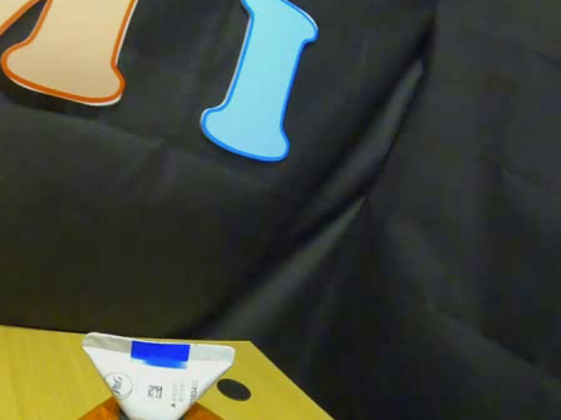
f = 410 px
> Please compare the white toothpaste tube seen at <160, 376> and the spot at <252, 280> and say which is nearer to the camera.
the white toothpaste tube seen at <160, 376>
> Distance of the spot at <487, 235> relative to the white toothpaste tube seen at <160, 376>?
about 70.8 cm
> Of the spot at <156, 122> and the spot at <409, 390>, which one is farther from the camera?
the spot at <409, 390>
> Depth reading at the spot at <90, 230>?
about 44.7 cm
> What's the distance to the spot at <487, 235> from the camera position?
about 67.6 cm
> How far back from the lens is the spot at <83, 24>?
about 36.4 cm
